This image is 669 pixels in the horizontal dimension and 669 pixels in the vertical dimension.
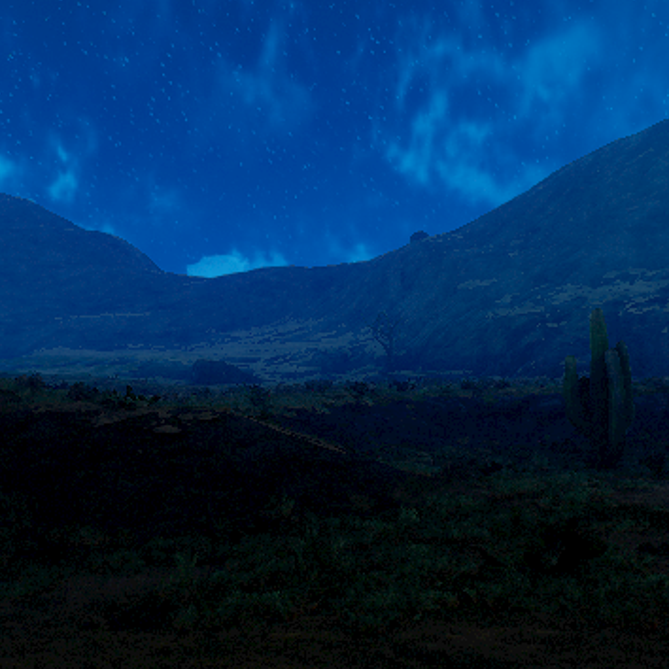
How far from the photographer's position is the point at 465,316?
6480cm

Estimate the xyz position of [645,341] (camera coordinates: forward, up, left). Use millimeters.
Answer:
(46396, -874, -21534)

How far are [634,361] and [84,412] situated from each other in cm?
4253

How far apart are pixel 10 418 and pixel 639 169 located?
282ft

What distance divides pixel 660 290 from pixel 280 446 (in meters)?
52.9

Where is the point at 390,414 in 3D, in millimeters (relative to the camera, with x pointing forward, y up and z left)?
(23033, -3139, -2005)

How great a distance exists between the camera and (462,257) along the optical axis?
275ft

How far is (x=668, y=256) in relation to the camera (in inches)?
2565

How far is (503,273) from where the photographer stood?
244ft

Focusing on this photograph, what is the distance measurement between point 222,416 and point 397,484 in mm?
3603

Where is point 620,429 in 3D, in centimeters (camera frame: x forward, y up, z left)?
(1580, -246, -691)

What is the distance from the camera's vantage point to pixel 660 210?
242ft

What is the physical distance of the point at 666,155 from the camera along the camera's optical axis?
8087cm

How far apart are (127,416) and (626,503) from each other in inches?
300

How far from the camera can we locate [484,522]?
27.1ft

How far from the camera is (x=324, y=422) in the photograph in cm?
2104

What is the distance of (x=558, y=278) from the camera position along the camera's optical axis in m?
68.0
